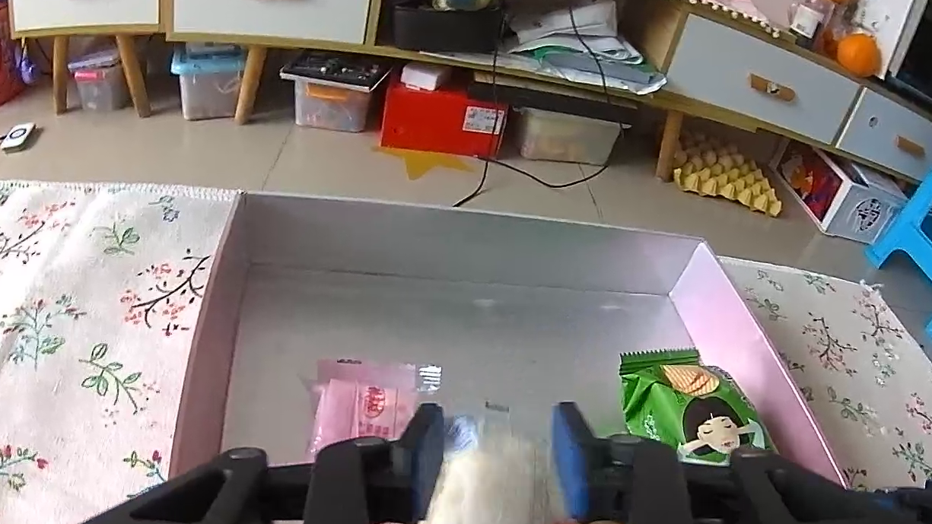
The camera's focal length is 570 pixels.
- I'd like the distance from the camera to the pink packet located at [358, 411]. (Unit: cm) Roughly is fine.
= 19
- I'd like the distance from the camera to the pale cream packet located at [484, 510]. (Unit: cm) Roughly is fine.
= 17
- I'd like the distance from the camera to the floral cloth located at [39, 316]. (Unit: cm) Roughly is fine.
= 21
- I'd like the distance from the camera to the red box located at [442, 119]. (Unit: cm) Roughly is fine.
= 102
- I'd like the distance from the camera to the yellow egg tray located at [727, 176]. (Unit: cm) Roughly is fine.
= 123
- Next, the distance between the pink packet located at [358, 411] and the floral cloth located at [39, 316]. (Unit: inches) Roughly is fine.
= 7
